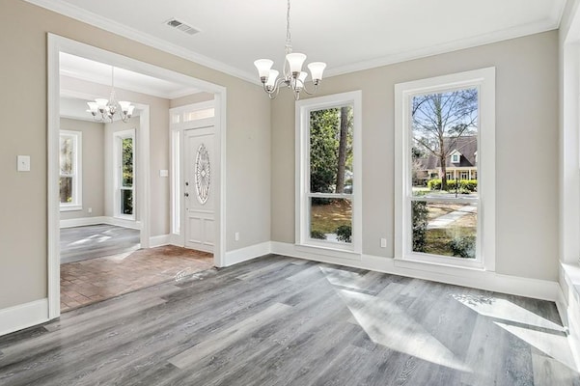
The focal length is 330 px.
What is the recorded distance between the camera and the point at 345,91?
4778 millimetres

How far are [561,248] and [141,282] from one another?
4.60m

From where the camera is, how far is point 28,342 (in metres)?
2.59

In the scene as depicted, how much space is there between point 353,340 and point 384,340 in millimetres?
243

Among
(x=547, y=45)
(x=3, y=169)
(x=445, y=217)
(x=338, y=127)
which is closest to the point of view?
(x=3, y=169)

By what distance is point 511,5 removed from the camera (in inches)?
119

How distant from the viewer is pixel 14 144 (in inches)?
110

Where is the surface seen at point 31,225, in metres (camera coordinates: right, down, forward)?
(-2.27, 0.28, 2.90)

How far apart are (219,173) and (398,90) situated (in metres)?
2.71

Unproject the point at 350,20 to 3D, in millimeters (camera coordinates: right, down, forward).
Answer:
(620, -1758, 3324)

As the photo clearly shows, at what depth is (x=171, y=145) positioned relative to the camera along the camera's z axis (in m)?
6.42

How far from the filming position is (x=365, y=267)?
15.2 feet

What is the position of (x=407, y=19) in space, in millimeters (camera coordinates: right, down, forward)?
(1193, -1757, 3300)

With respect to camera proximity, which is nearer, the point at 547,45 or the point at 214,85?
the point at 547,45

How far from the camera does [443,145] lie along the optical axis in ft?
13.5

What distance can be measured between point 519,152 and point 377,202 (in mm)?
1709

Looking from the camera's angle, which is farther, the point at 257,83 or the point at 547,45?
the point at 257,83

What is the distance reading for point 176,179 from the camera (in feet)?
21.2

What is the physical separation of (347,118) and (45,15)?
143 inches

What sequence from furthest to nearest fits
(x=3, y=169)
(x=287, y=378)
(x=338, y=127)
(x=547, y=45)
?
(x=338, y=127) → (x=547, y=45) → (x=3, y=169) → (x=287, y=378)

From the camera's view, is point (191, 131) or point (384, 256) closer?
point (384, 256)

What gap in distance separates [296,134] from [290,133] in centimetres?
14

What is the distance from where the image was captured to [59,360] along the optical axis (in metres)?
2.33
